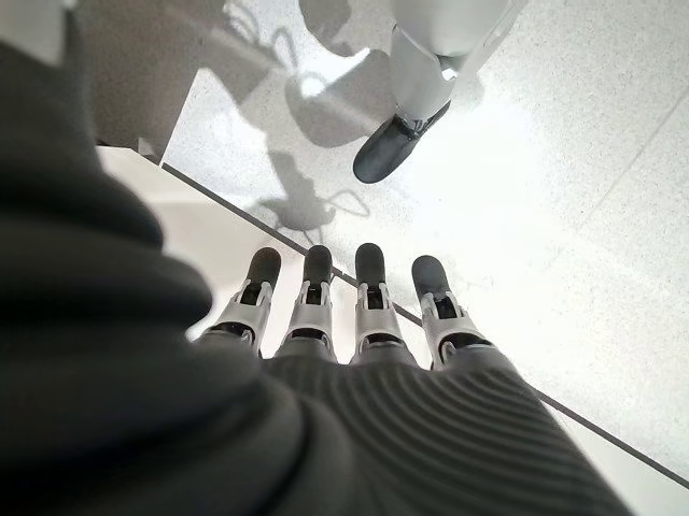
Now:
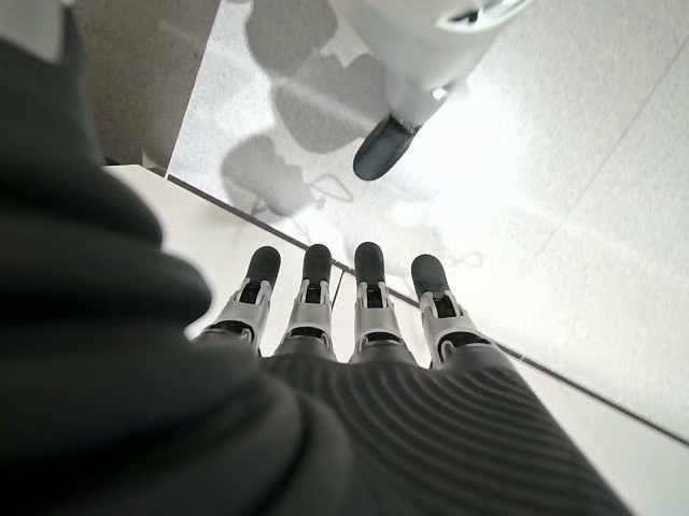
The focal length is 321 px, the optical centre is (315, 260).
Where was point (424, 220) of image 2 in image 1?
[425, 229]
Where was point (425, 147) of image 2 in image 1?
[430, 152]
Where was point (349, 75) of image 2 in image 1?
[356, 73]
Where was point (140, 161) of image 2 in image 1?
[136, 148]
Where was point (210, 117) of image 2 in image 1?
[210, 107]
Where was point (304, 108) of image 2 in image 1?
[307, 103]
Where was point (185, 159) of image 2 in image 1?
[181, 148]
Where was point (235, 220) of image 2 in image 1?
[225, 214]
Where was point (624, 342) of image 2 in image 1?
[630, 374]
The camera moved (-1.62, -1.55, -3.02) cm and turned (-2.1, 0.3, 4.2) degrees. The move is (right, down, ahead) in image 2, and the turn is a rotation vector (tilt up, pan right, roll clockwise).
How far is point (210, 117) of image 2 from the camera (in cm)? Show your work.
In image 1: (210, 107)
Lens distortion: small
Corrected for the turn = (210, 107) rotated by (2.1, -0.3, -4.2) degrees = (195, 100)
Shift in y = 100 − 117 = -17 px
Pixels from centre = 100 − 260 = -160 px
Depth = (focal length × move down − pixels from centre × move ahead) / shift = (321 × (-1.55) − (-160) × (-3.02)) / (-17) = (-497.55 − 483.2) / (-17) = -980.75 / (-17) = 57.7 cm
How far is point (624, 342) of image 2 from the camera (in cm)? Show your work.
In image 1: (630, 374)
Lens distortion: small
Corrected for the turn = (630, 374) rotated by (2.1, -0.3, -4.2) degrees = (630, 338)
Shift in x = 630 − 624 = 6 px, too small to triangulate
Estimated depth ≈ 56.3 cm
